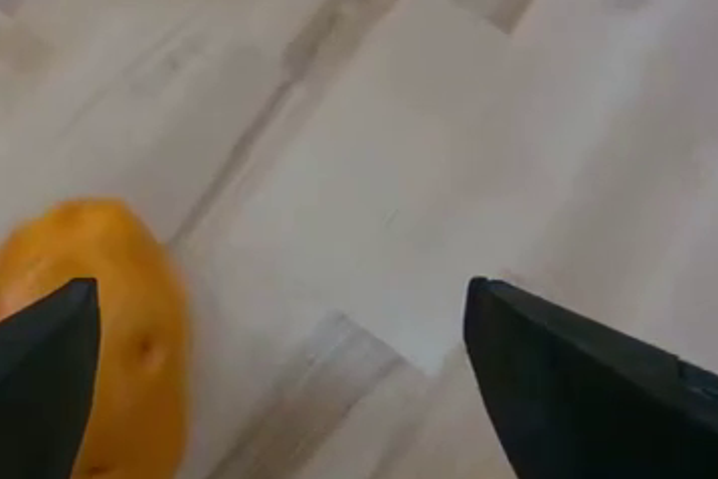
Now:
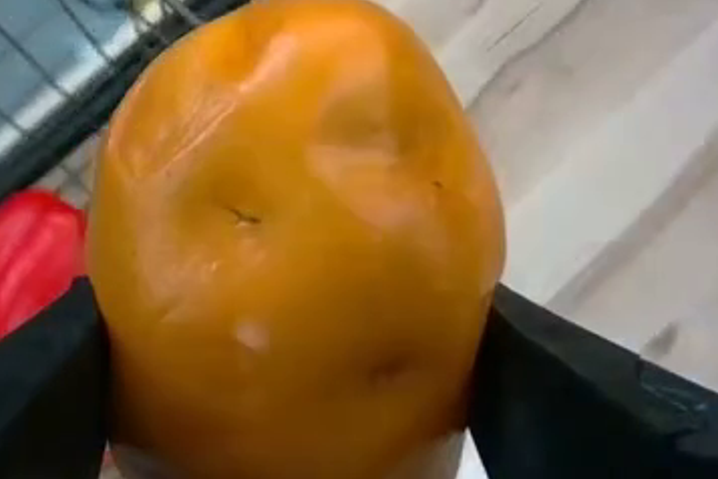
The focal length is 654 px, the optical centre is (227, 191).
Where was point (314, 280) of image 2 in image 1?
moved
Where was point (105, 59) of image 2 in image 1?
out of view
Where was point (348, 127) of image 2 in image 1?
moved
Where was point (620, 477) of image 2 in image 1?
on the gripper
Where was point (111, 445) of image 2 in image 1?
on the gripper
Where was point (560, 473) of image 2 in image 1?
on the gripper
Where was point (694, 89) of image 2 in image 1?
out of view
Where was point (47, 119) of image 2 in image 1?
out of view
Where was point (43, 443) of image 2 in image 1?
on the gripper
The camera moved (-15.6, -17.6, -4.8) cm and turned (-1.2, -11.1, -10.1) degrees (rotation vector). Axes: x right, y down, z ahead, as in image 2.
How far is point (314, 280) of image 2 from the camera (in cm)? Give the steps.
Same point in image 1: it moved, so can't triangulate
Depth by eye ≈ 7.8 cm
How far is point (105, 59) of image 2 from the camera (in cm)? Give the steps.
Same point in image 1: out of view, so can't triangulate
Depth by eye ≈ 37.2 cm
